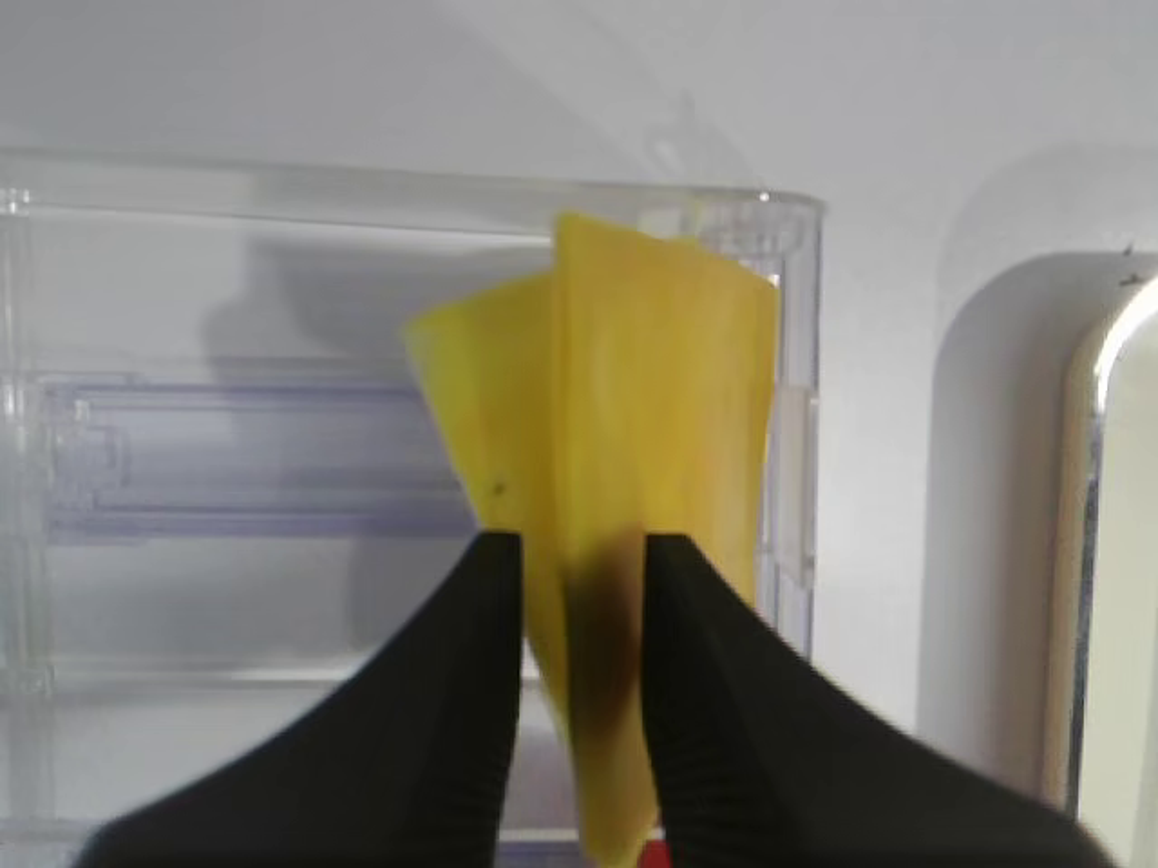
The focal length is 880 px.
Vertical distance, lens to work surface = 20 centimeters
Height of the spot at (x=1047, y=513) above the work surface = 0 centimeters
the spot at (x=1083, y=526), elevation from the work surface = 2 centimeters
